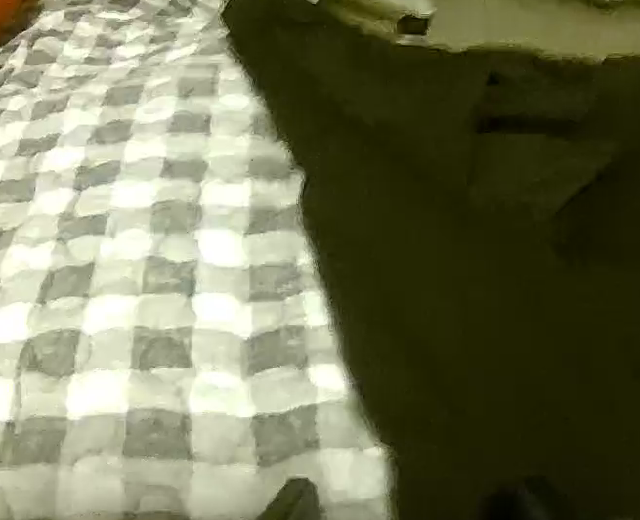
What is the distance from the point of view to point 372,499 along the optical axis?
0.557ft

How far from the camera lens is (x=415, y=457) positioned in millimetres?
174

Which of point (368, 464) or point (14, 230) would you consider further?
point (14, 230)

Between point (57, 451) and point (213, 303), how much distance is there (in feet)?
0.223

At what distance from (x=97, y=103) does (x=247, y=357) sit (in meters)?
0.161

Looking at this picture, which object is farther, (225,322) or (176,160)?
(176,160)

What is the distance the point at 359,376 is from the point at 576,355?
0.206ft

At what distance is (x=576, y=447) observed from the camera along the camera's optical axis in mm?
175

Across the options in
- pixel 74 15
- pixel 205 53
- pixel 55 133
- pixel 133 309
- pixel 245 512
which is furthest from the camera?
pixel 74 15

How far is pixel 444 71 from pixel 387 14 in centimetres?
124.1

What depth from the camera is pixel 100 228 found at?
0.241 metres

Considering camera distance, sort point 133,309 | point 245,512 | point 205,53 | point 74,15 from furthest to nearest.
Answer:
1. point 74,15
2. point 205,53
3. point 133,309
4. point 245,512

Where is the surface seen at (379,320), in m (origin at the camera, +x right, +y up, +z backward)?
(0.017, -0.017, -0.208)

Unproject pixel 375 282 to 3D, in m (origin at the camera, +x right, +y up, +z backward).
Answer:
(0.017, -0.007, -0.220)

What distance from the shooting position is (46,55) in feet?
1.248

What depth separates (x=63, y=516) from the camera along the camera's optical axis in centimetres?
15.7

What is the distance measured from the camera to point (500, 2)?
1660 millimetres

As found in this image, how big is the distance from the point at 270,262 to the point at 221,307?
2.6 centimetres

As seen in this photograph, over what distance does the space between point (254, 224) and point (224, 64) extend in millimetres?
124

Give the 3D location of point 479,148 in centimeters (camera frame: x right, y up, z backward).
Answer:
(6.3, 4.5, -28.6)

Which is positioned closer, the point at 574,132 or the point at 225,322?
the point at 225,322

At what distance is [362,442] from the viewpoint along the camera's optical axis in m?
0.183

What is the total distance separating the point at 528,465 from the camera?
0.559 ft
